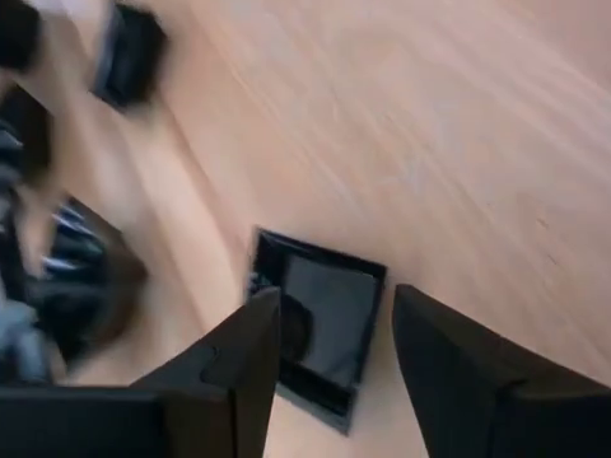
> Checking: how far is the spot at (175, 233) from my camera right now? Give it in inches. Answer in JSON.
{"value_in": 9.2}
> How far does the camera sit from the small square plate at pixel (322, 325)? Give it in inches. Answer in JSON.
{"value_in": 6.2}
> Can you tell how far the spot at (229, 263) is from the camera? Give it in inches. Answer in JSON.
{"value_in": 8.0}
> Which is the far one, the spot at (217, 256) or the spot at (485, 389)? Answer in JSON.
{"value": "spot at (217, 256)"}
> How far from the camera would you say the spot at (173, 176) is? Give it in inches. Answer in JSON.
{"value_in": 9.3}
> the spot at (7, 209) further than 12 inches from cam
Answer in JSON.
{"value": true}
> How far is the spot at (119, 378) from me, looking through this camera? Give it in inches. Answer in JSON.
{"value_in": 10.3}
